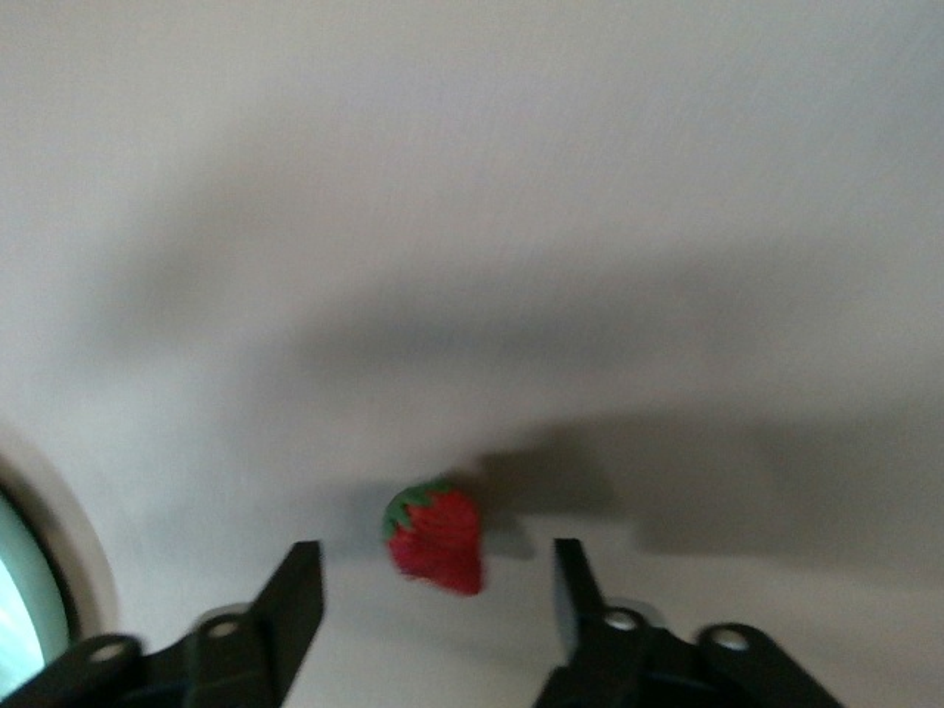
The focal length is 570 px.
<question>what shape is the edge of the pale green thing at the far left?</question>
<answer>curved, like part of a circle</answer>
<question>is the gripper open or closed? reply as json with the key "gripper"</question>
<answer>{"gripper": "open"}</answer>
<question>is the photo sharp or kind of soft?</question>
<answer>it's fairly soft and a bit blurry, with dim, greyish lighting.</answer>
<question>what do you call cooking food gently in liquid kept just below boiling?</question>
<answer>simmering</answer>
